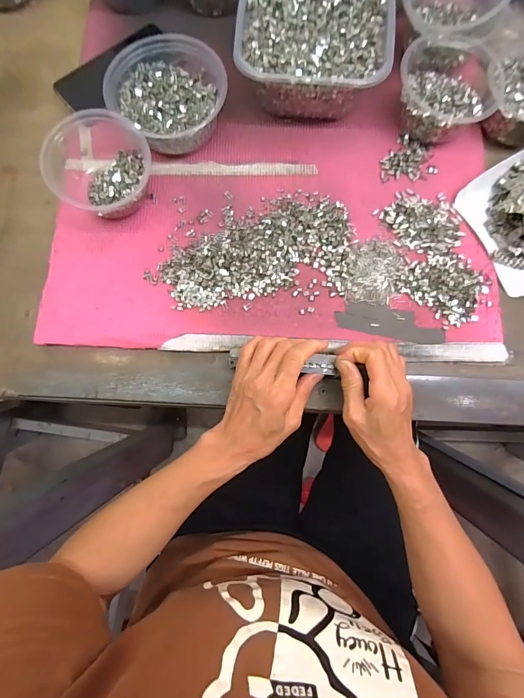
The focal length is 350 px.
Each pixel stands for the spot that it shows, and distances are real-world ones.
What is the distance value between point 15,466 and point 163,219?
0.964m

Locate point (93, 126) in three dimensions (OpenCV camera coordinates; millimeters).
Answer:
(-213, -282, 450)

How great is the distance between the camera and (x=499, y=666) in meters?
0.295

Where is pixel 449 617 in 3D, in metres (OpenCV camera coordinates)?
(0.172, 0.246, 0.326)

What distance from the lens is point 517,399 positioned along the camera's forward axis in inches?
15.29

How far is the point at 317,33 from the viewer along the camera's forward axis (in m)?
0.405

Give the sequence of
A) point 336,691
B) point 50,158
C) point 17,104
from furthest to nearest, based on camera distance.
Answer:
point 17,104 → point 50,158 → point 336,691

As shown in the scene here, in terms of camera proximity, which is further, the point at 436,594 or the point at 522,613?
the point at 522,613

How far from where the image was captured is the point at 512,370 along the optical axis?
39.9 cm

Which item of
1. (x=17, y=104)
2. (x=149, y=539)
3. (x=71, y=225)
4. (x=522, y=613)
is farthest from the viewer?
(x=522, y=613)

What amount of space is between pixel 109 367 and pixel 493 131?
0.546m

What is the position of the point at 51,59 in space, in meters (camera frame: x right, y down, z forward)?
(-0.291, -0.399, 0.488)

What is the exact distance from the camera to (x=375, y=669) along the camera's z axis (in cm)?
26.4

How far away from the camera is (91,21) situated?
487 mm

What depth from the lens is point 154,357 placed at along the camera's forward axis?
0.411 metres

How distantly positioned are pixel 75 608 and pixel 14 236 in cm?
40.5

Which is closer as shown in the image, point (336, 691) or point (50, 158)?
point (336, 691)

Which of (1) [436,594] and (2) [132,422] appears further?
(2) [132,422]

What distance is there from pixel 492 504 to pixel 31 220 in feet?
2.632

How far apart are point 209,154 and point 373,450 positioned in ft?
1.297

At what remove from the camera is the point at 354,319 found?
15.93 inches

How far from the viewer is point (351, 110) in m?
0.455

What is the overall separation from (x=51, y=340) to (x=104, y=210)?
157 millimetres
